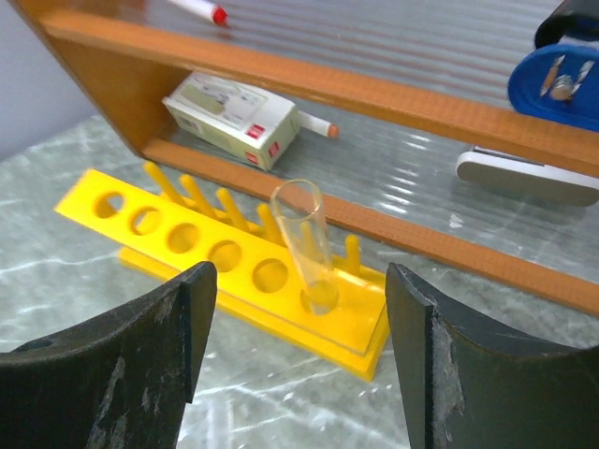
Is the camera closer to the spot at (270, 376) than to the spot at (70, 375)? no
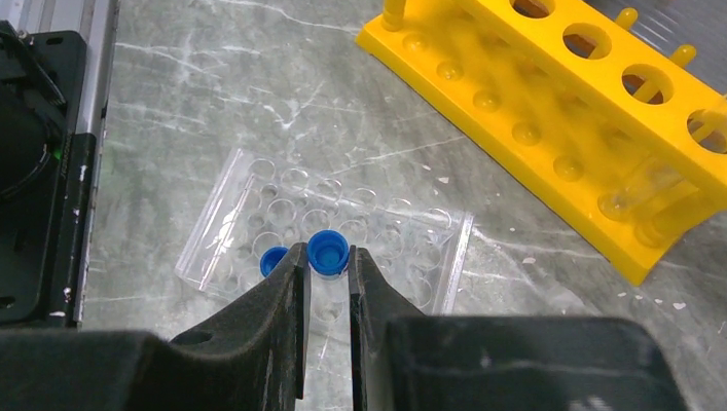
Is the camera closer to the spot at (608, 38) than to the spot at (541, 203)? yes
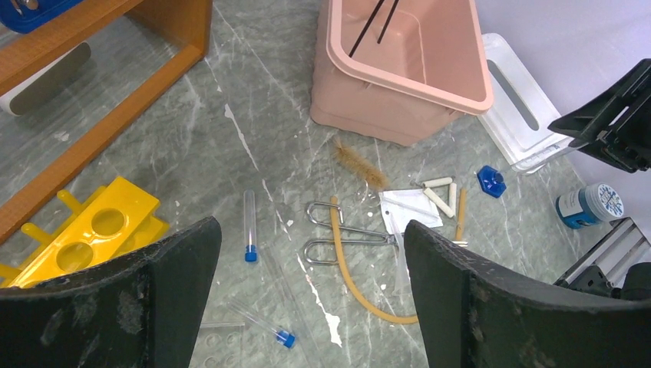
Is the camera closer to the spot at (508, 155) than to the spot at (198, 143)? no
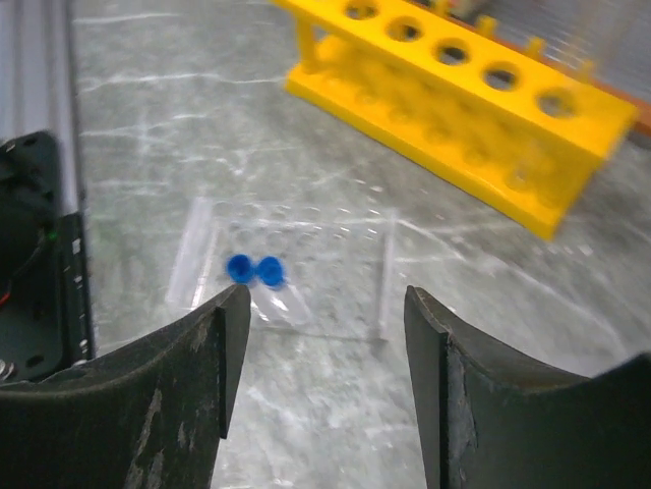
Is the camera closer to the spot at (60, 43) than to the spot at (120, 246)? no
